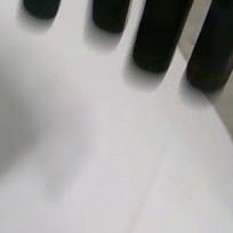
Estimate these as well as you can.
How far would I have to move to get from the spot at pixel [118, 46] to the spot at pixel [114, 141] in a straight line? Give it in millimetres. The vector from the spot at pixel [118, 46] to the spot at pixel [114, 141] has a length of 114mm.
I'd like to know the distance between the spot at pixel [33, 36] and the spot at pixel [5, 77]. Give it in millimetres. The direct distance between the spot at pixel [33, 36] and the spot at pixel [5, 77] works out to 53mm.
Which one is closer to the lens, the spot at pixel [25, 193] or the spot at pixel [33, 36], in this image? Comparing the spot at pixel [25, 193] and the spot at pixel [33, 36], the smaller distance from the camera belongs to the spot at pixel [25, 193].
Checking: how far is the spot at pixel [42, 107] from my camera right now? Give it in millimetres. In this image, the depth of the spot at pixel [42, 107] is roughly 234mm.
